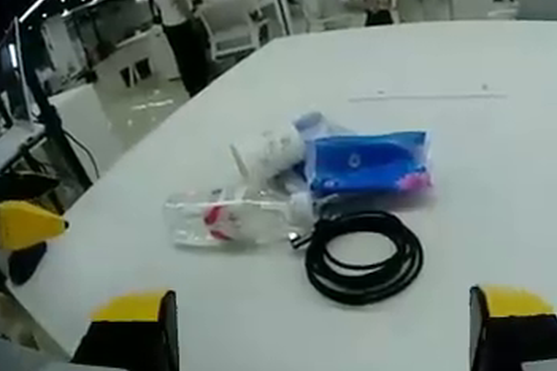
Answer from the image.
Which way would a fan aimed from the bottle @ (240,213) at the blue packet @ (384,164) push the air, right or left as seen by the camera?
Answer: right
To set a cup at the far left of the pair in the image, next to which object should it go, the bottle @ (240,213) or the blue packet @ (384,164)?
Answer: the bottle
